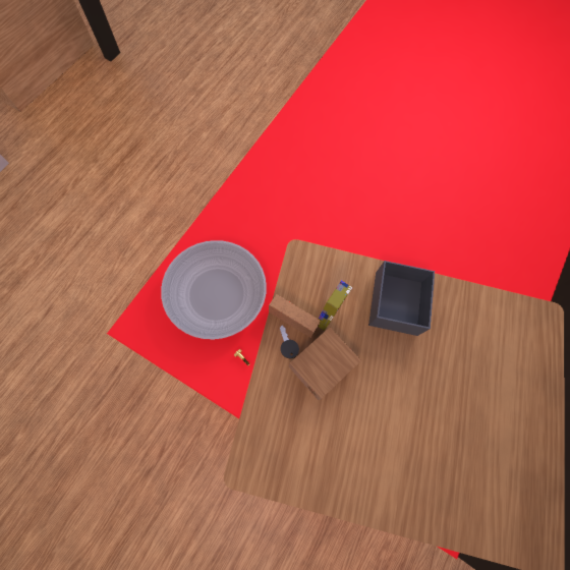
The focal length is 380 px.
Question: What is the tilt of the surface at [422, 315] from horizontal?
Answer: around 89°

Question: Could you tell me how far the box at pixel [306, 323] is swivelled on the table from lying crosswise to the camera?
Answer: around 32°

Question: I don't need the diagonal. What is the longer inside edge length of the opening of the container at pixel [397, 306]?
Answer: around 3 inches

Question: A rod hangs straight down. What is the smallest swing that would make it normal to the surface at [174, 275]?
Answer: around 52°

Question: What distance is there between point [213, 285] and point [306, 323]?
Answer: around 6 inches

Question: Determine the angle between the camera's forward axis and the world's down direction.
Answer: around 20°

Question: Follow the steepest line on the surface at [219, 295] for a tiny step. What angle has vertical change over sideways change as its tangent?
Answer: around 0°

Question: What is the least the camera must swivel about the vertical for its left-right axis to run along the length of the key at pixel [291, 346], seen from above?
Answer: around 52°

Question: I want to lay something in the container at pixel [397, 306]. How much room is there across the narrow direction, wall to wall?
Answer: around 3 inches

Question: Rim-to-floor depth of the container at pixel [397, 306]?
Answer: around 2 inches

